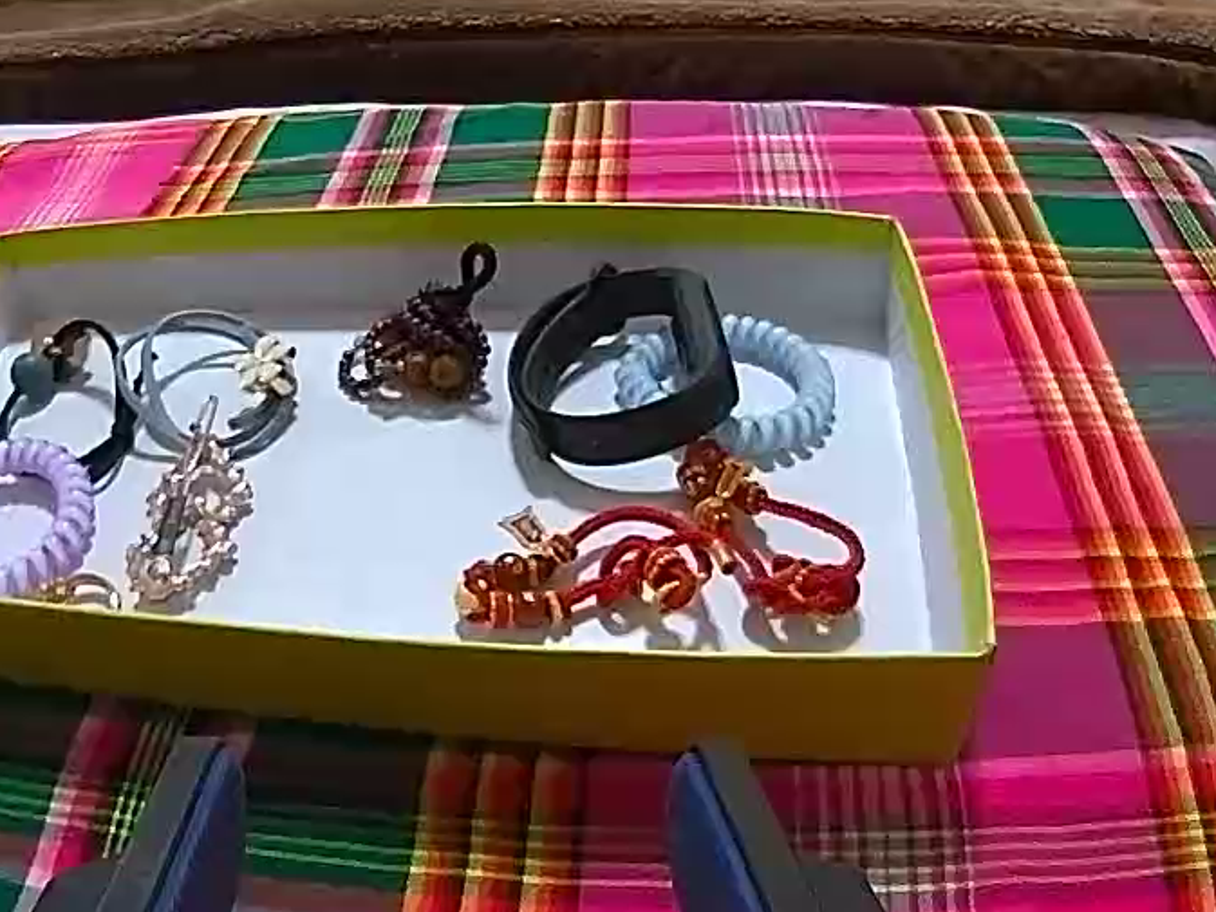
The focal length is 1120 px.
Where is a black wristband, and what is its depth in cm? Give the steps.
Pixel: (591, 439)
Edges: (512, 396), (722, 333)
Span in the image = sqrt((722 - 512)**2 + (396 - 333)**2) = 219 px
Actual span ~ 5.3 cm
Depth = focal length * actual span / span in the image = 1120 * 5.3 / 219 = 27.1 cm
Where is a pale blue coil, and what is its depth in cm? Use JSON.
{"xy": [792, 430], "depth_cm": 25.4}
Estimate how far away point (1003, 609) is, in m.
0.214
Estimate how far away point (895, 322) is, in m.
0.275
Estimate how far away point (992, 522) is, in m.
0.233
